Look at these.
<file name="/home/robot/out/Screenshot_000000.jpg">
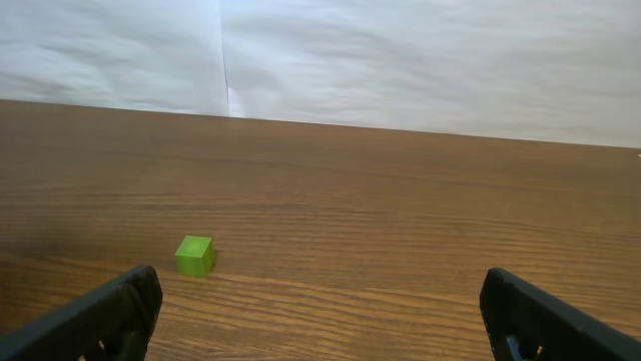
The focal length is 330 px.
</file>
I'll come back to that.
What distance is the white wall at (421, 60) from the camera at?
55.8 cm

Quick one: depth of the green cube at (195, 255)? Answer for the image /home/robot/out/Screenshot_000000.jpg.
30.1 cm

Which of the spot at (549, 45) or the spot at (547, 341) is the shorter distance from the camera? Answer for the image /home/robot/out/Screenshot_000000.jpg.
the spot at (547, 341)

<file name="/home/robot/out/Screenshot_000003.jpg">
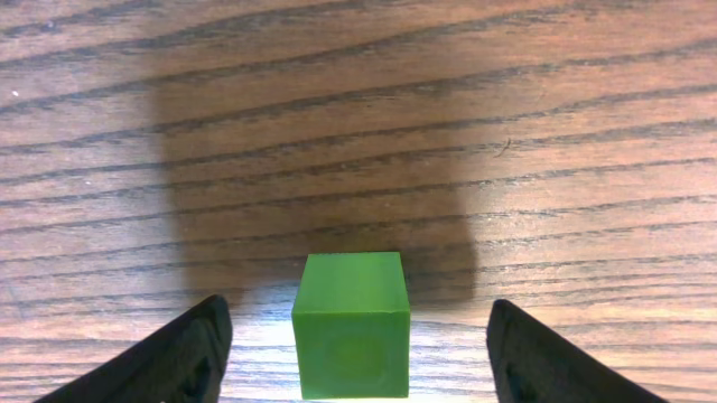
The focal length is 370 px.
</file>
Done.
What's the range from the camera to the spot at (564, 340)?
7.7 cm

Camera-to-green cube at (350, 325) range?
8.0 cm

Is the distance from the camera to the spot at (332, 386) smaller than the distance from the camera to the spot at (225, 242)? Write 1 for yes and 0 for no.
1

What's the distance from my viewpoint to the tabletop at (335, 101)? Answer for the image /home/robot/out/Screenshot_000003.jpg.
9.2 cm

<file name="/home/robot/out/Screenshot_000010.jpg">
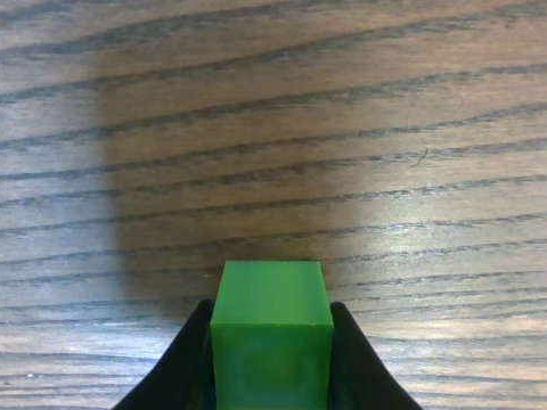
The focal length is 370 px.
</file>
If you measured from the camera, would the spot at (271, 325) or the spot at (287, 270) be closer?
the spot at (271, 325)

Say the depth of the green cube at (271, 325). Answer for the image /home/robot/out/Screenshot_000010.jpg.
7.6 cm

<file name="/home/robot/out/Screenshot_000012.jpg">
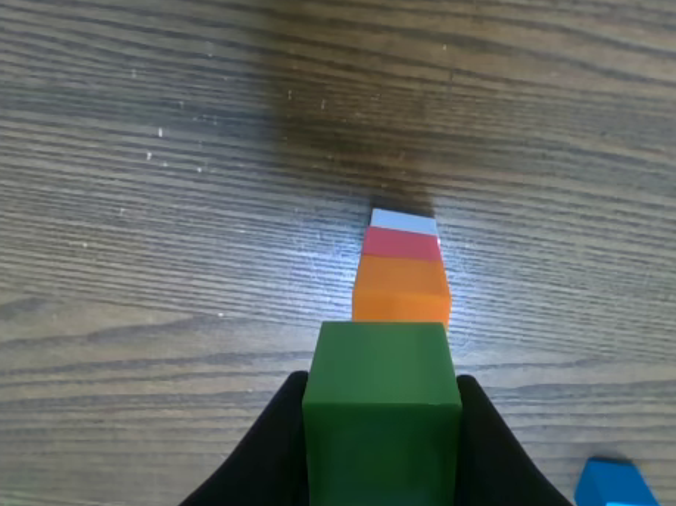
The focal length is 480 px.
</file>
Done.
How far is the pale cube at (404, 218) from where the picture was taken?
18.8 cm

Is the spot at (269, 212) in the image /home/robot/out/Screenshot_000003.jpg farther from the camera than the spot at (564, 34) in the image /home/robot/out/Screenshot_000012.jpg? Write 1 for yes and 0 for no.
0

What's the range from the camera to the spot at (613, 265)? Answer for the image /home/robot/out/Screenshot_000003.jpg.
10.6 cm

